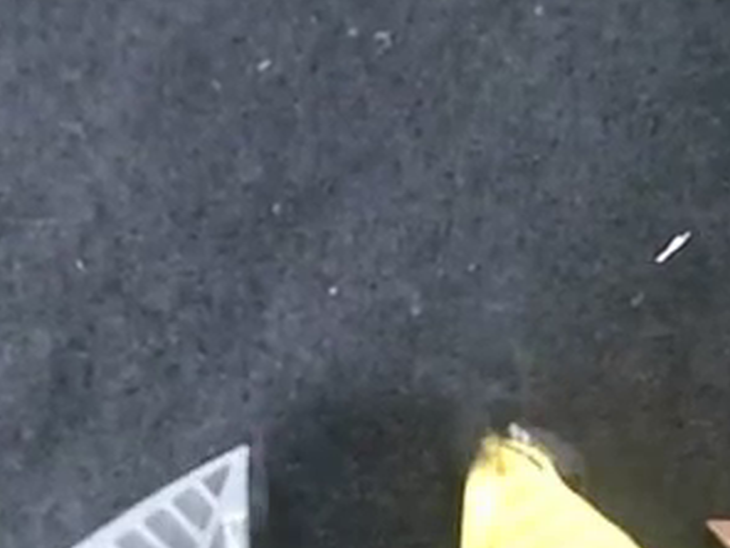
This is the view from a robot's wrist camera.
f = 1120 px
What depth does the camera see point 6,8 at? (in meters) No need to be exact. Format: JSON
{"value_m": 0.12}
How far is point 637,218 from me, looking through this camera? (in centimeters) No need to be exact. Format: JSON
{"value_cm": 13}
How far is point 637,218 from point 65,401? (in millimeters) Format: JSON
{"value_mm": 67}
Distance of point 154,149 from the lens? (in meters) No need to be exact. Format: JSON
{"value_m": 0.12}
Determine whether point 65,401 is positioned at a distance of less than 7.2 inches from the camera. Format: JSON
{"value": true}
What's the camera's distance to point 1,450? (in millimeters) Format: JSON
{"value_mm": 125}
